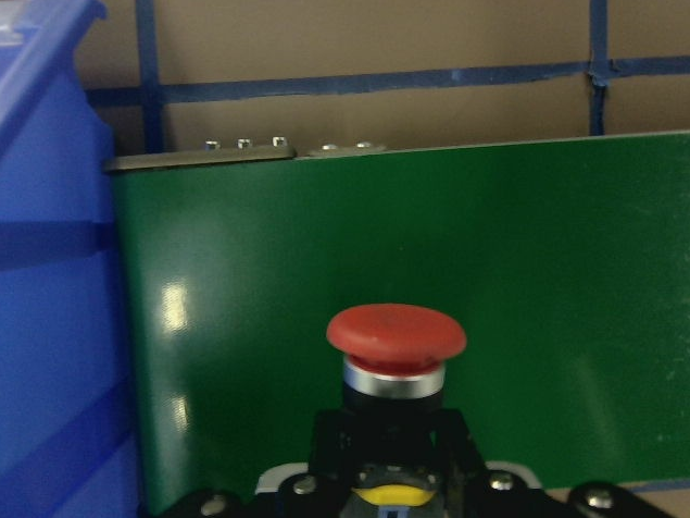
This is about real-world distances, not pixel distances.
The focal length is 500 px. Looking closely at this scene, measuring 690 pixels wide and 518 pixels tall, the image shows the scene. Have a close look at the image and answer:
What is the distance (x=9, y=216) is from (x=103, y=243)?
0.160 ft

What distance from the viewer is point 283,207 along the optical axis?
0.20 meters

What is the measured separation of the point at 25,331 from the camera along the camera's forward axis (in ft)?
0.60

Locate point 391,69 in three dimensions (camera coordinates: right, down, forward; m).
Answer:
(0.024, -0.097, 0.258)

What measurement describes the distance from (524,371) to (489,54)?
0.16 m

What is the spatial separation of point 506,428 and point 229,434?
11.4 cm

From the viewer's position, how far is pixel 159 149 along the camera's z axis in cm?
26.1

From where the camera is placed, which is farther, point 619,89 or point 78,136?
point 619,89

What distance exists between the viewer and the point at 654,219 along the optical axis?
20.0cm

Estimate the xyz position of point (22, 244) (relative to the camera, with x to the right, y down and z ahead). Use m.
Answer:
(-0.116, -0.005, 0.181)

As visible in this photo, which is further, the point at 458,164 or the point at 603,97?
the point at 603,97

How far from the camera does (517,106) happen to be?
260 millimetres

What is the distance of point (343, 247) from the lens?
20.0 cm

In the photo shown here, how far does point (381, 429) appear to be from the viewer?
0.14 meters

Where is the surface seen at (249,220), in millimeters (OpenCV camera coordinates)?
(-38, -15, 199)

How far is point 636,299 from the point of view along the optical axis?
203 mm

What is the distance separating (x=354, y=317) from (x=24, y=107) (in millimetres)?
138

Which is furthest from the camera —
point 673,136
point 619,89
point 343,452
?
point 619,89

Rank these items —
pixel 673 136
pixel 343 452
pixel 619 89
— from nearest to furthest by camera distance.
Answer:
pixel 343 452 < pixel 673 136 < pixel 619 89

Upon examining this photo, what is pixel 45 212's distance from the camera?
19.1 centimetres

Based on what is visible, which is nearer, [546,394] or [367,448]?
[367,448]

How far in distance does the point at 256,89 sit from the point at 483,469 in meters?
0.21

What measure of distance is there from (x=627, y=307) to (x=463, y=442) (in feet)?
0.37
